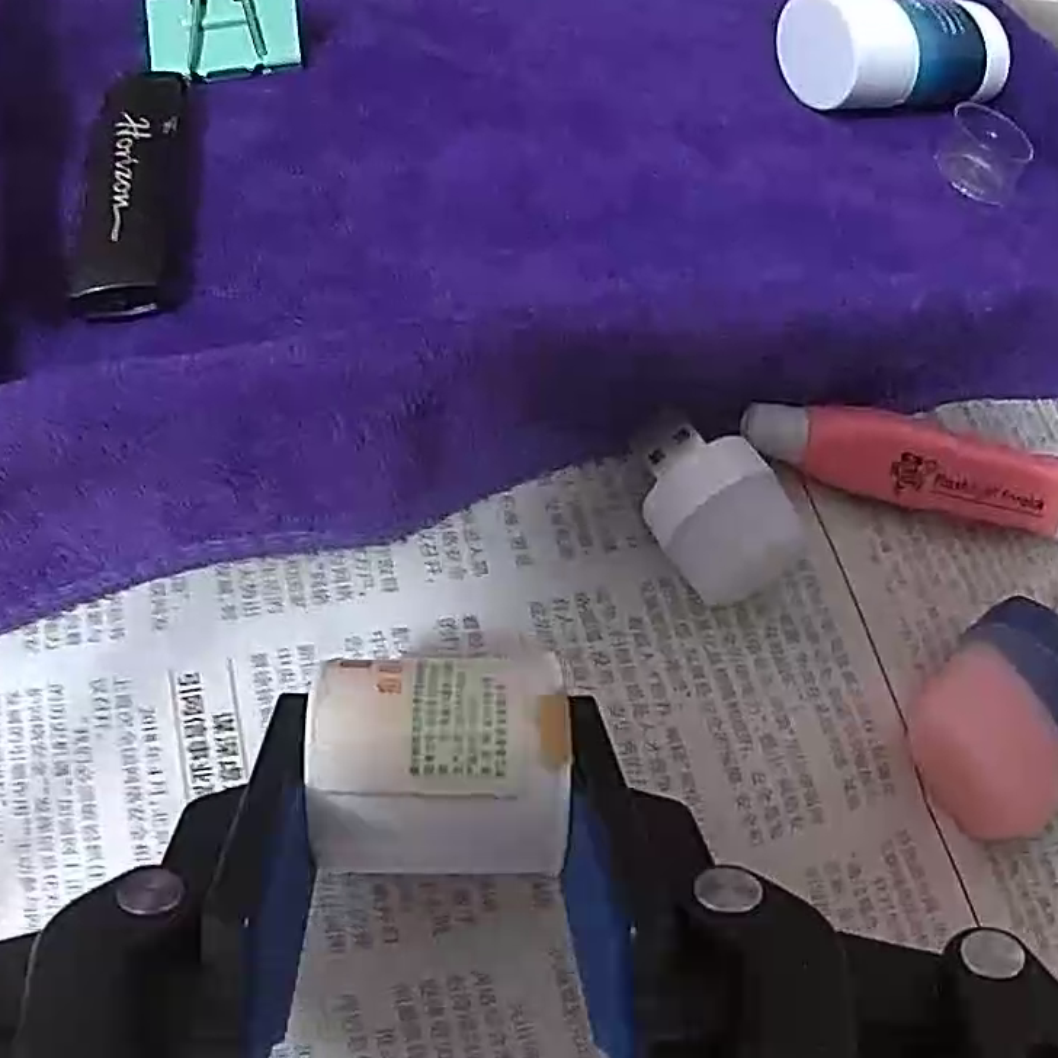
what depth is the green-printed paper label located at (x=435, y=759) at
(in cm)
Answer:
It's 9.9 centimeters away.
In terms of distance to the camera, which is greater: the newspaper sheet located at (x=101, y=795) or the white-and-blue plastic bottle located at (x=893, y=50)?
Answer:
The white-and-blue plastic bottle.
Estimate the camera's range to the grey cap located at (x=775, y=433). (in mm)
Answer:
158 millimeters from the camera.
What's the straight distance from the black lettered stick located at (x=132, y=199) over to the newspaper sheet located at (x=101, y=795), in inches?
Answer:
It comes to 4.8 inches.
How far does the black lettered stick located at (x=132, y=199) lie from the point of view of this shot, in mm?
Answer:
About 179 millimeters.
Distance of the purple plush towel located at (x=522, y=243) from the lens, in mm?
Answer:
The camera is 189 millimeters from the purple plush towel located at (x=522, y=243).
